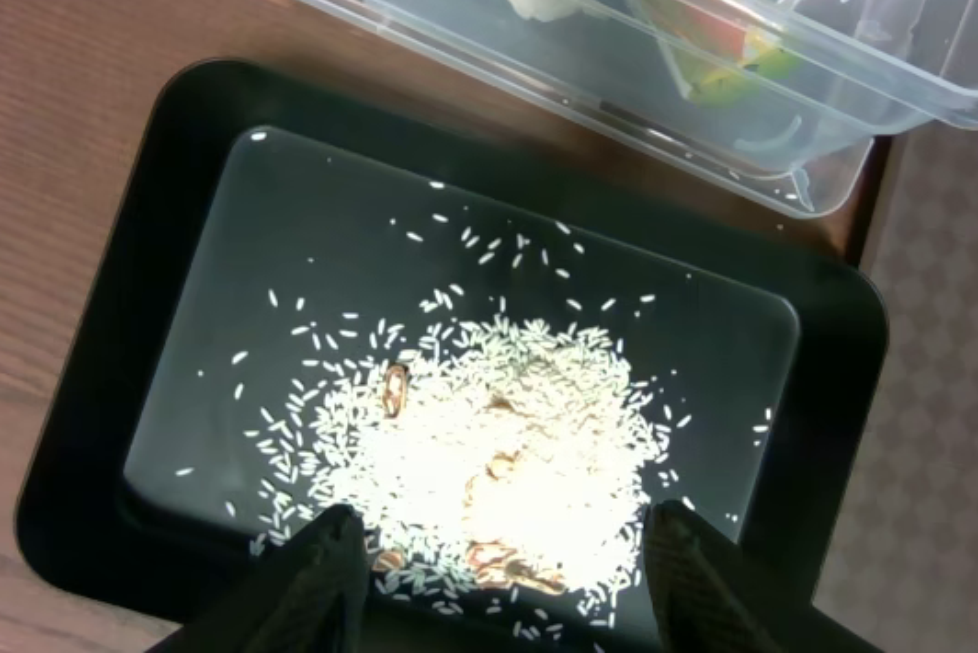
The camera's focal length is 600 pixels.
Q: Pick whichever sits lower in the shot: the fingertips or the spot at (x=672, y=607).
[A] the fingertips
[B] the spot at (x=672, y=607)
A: [B] the spot at (x=672, y=607)
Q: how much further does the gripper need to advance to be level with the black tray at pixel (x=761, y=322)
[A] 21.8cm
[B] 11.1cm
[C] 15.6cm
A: [C] 15.6cm
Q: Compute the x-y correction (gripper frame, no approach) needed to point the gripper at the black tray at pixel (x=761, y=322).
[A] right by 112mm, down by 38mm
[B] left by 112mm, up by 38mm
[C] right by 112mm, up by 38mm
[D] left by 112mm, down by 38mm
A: [A] right by 112mm, down by 38mm
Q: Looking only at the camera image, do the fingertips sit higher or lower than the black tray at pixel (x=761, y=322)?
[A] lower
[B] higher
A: [A] lower
